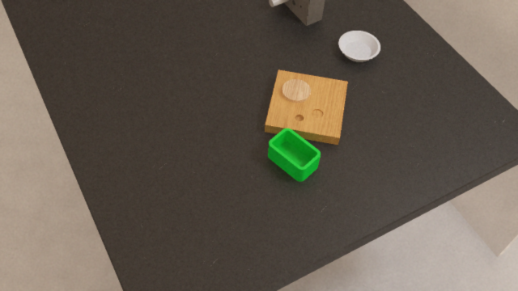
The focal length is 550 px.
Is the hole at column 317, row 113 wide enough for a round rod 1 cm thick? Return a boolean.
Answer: true
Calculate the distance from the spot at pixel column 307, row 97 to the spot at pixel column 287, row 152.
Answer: 10 cm
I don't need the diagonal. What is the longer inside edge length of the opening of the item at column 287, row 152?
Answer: 6 cm
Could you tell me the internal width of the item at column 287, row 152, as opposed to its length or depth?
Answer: 4 cm
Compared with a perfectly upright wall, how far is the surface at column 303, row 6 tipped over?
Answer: 0 degrees
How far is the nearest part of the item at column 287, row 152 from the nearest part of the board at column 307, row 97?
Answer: 1 cm
